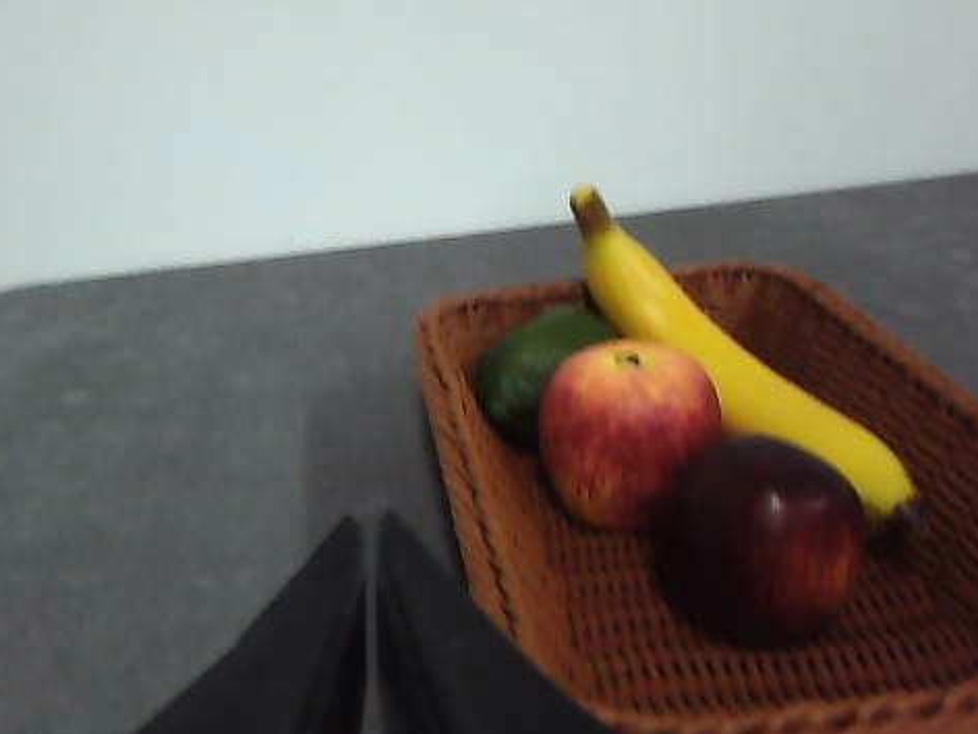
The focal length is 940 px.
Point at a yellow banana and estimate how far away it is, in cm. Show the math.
Position in the image: (635, 289)
Edge pixels: (583, 239), (894, 513)
Size in the image = √((894 - 583)² + (513 - 239)²) = 414 px
Actual size ≈ 17.7 cm
Distance = focal length · actual size / size in the image = 940 · 17.7 / 414 = 40.2 cm
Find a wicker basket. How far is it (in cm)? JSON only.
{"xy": [892, 708], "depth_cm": 22.1}
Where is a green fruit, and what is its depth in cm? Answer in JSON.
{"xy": [514, 368], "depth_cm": 41.3}
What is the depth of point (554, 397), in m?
0.36
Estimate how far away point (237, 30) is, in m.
0.68
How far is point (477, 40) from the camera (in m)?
0.70
